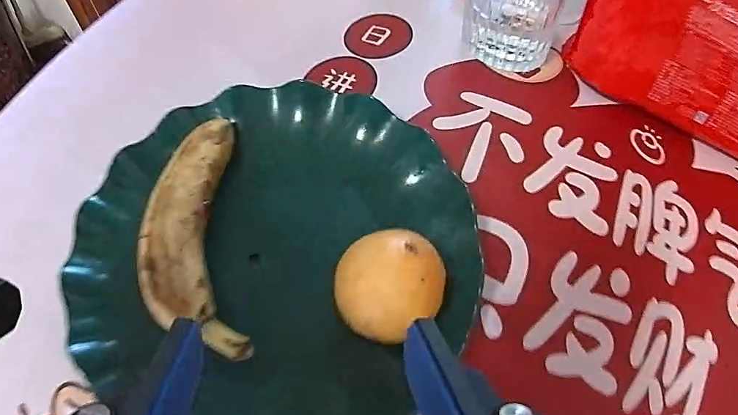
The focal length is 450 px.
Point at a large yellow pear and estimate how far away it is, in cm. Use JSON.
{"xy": [388, 280], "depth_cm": 19.5}
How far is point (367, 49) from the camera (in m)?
0.347
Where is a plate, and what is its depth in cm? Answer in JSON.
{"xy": [323, 167], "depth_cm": 27.9}
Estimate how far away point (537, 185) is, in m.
0.265
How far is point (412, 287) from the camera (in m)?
0.194
